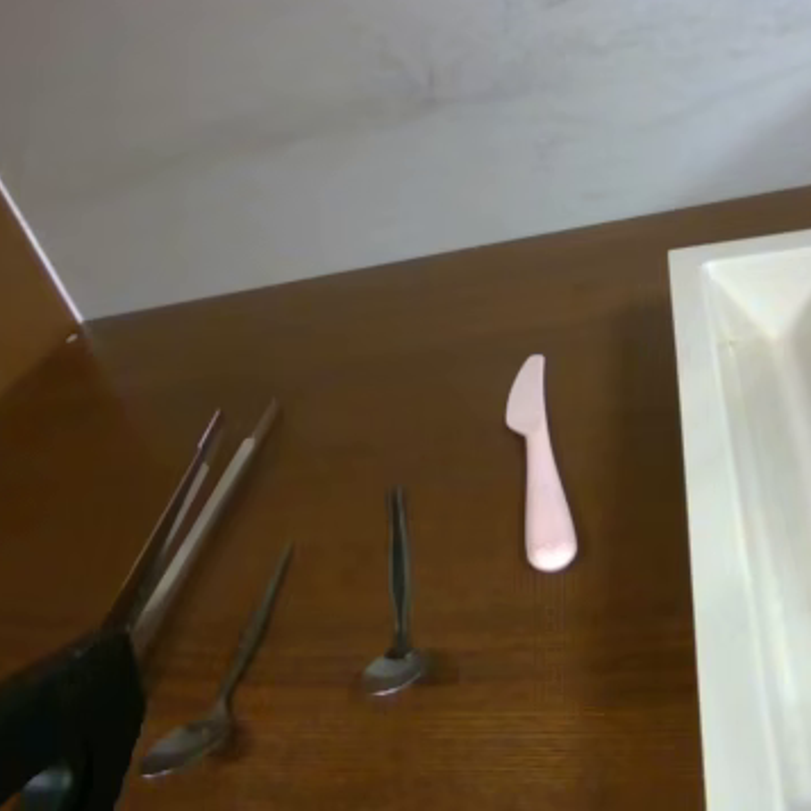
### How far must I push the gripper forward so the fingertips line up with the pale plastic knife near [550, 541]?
18.9cm forward.

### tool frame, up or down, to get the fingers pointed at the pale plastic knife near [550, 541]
The gripper should go down.

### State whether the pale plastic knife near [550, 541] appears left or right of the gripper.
Pretty sure it's right.

